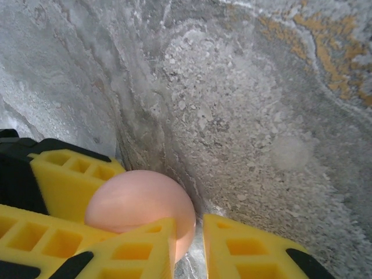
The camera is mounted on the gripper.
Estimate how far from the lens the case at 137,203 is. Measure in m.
0.089 metres.
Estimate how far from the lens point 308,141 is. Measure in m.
0.070 metres.
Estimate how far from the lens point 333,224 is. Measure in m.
0.071 metres.
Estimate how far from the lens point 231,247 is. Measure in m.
0.071 metres.
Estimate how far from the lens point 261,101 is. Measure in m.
0.077 metres.
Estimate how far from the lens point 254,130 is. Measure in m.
0.080 metres.
